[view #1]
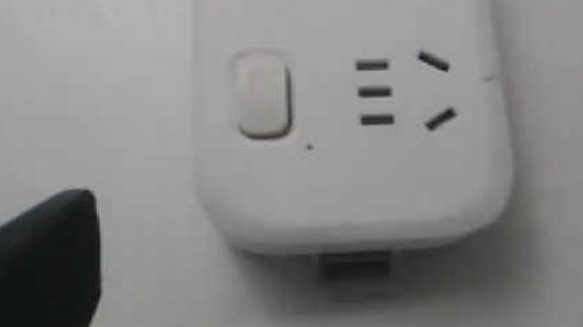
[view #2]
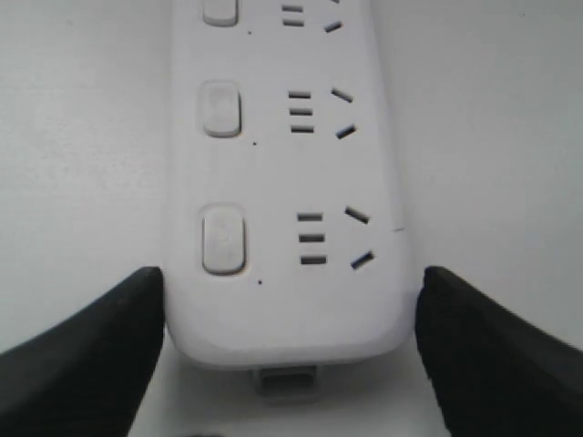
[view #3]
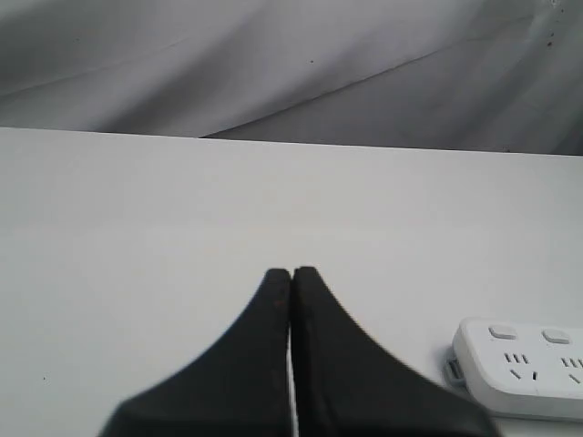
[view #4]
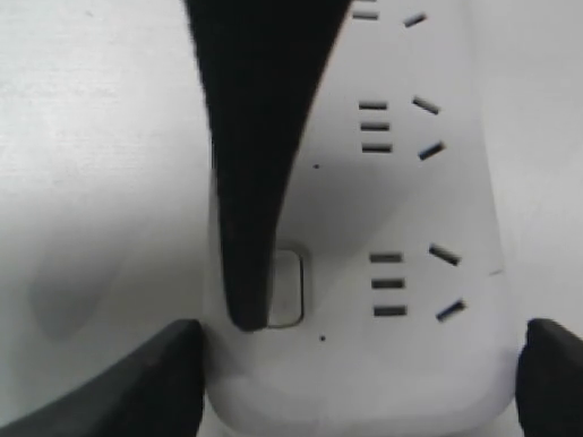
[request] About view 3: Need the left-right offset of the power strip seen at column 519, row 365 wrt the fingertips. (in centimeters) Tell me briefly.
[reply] Best guess: 15.4 cm right.
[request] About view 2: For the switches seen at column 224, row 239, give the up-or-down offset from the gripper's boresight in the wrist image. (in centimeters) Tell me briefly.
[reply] About 1.7 cm up.
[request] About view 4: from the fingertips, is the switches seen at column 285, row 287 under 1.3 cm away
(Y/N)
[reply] N
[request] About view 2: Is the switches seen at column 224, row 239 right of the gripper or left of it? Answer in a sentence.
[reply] I'd say left.
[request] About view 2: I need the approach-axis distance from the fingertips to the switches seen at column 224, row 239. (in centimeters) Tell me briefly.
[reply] The switches seen at column 224, row 239: 1.1 cm.
